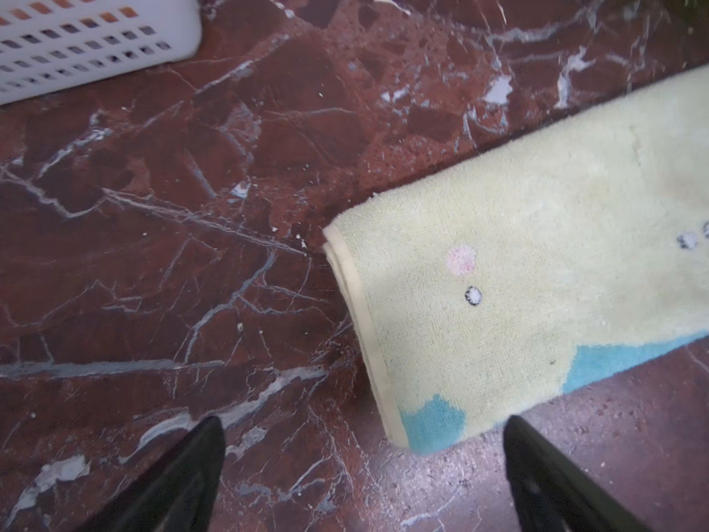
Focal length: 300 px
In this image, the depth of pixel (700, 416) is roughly 15.4 centimeters.
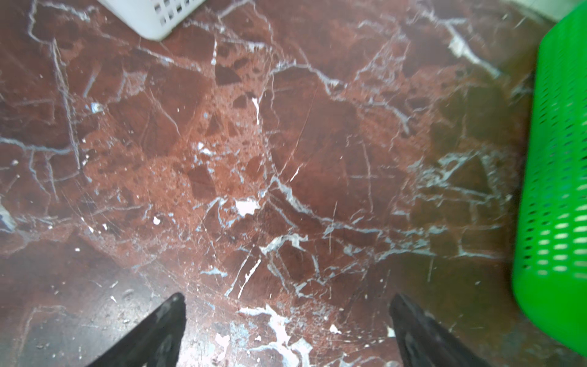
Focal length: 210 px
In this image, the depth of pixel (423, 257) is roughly 18.5 centimeters.
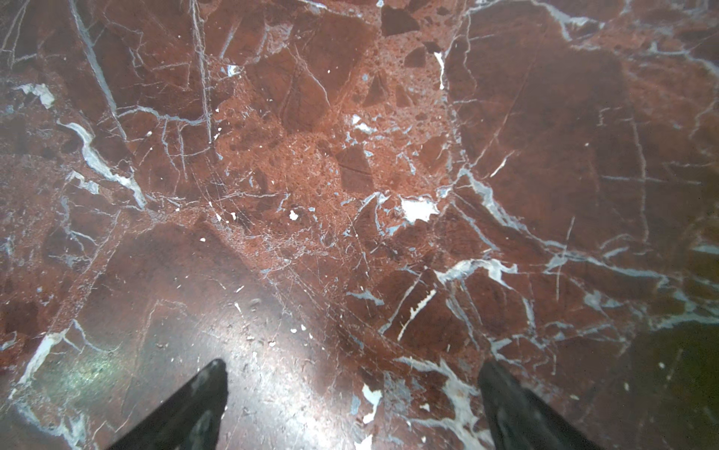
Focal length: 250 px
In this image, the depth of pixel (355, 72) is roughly 17.8 centimeters.
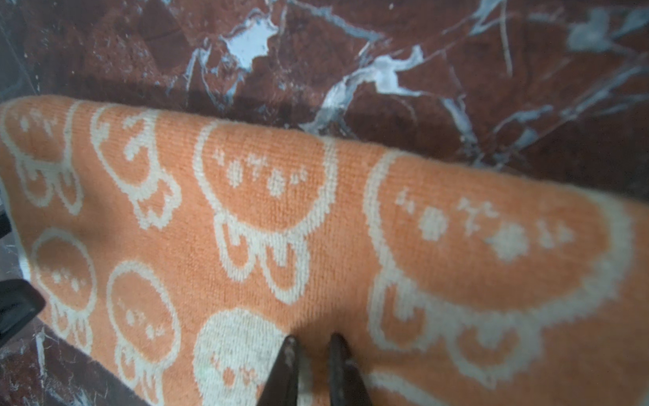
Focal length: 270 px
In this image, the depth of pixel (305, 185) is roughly 7.4 centimeters.
